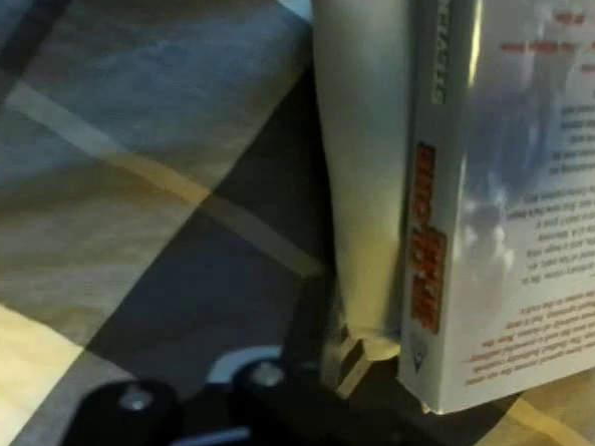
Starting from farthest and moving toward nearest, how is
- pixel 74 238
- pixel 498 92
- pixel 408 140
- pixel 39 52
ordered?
1. pixel 74 238
2. pixel 39 52
3. pixel 408 140
4. pixel 498 92

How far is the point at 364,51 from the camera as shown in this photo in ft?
0.717

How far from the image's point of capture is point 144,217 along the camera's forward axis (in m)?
0.285

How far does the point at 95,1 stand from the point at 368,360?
16.9 cm

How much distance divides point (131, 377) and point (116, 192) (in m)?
0.079

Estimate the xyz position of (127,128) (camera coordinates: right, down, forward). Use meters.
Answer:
(-0.059, -0.033, 0.271)

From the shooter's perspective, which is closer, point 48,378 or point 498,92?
point 498,92

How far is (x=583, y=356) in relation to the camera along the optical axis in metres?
0.249

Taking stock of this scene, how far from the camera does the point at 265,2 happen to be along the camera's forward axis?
25.8cm

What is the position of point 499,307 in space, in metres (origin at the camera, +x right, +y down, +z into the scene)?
(0.063, 0.026, 0.223)

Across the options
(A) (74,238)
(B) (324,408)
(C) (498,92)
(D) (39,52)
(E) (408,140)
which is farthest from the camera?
(A) (74,238)

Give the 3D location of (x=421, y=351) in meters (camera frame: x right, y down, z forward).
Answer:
(0.040, 0.041, 0.231)

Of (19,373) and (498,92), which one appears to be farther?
(19,373)

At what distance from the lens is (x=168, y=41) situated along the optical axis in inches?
10.29

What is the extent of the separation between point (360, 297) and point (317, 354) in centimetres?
13.2

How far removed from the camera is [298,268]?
295 mm

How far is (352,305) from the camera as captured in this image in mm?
261

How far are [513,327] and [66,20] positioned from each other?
0.178 m

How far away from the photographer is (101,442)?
103 millimetres

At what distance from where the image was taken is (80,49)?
0.852 feet

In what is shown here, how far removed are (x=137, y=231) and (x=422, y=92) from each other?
129mm

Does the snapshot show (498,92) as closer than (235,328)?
Yes
